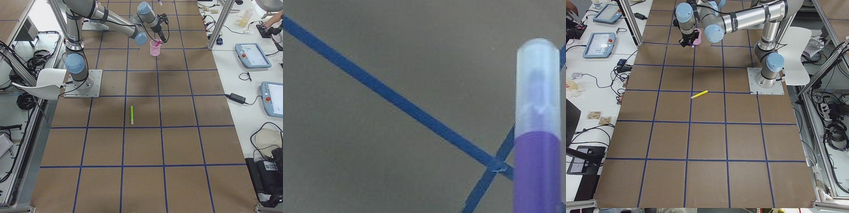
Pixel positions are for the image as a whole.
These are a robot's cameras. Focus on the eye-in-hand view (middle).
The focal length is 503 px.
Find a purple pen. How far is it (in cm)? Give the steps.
Position in the image: (536, 193)
Opposite edges: (513, 198), (561, 197)
Size in pixels = √((561 − 513)² + (198 − 197)²) = 48 px
Physical size ≈ 1.6 cm
Depth = focal length × physical size ÷ size in pixels = 503 × 1.6 ÷ 48 = 16.8 cm
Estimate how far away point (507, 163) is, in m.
0.428
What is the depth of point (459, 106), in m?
0.428
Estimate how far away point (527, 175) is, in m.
0.169
